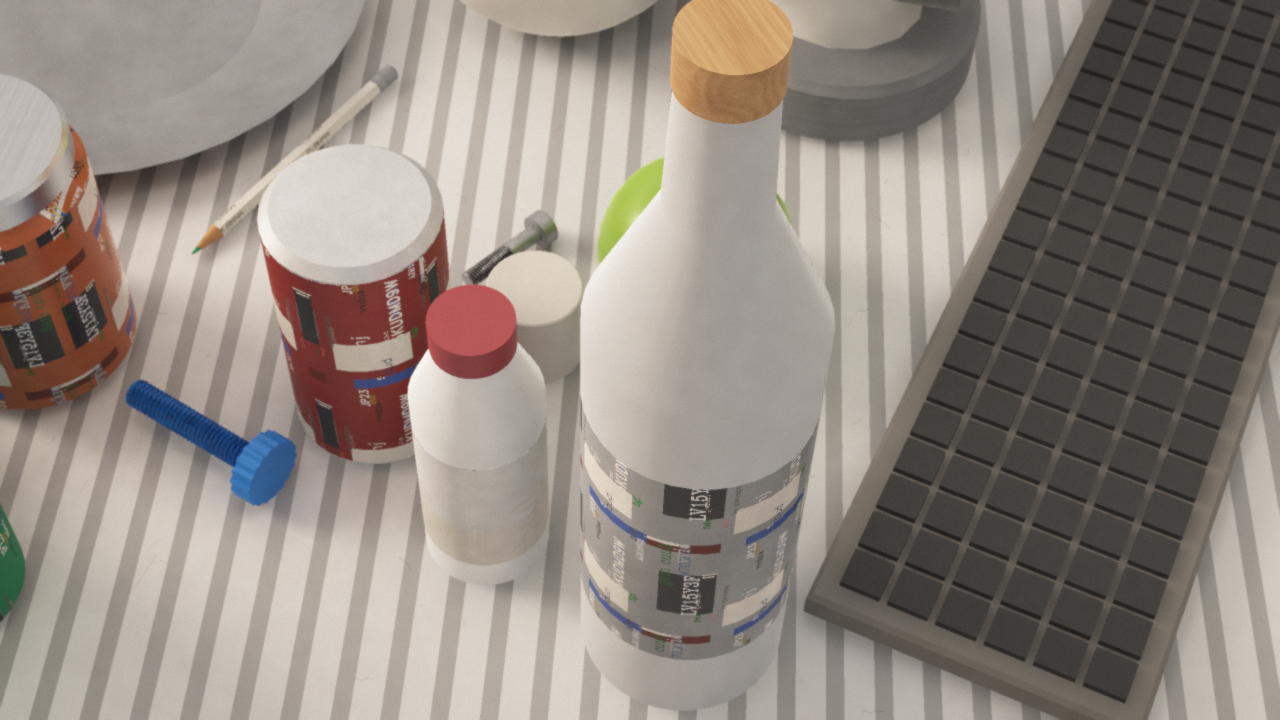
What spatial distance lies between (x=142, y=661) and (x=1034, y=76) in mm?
486

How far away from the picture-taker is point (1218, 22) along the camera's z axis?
2.887 feet

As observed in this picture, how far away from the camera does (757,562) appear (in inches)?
23.80

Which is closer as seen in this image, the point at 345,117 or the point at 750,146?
the point at 750,146

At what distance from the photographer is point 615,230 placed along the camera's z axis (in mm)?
739

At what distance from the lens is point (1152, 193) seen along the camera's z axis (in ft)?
2.670

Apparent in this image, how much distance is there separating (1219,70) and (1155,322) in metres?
0.159

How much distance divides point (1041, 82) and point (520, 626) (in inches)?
14.79

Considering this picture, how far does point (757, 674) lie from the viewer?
0.681 meters

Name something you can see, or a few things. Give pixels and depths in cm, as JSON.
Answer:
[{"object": "bolt", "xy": [531, 235], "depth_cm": 79.9}, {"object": "can", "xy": [354, 291], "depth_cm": 64.7}]

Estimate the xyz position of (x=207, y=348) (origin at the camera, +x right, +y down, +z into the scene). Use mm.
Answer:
(-180, -5, 772)

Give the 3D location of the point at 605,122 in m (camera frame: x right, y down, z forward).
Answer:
(-0.016, -0.110, 0.855)

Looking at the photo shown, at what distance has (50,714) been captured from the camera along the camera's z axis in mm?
672

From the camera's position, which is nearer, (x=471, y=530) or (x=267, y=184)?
(x=471, y=530)

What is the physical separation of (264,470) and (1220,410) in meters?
0.380

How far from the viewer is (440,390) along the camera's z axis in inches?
24.61

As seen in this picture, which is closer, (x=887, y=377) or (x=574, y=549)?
(x=574, y=549)

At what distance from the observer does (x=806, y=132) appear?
2.772 ft
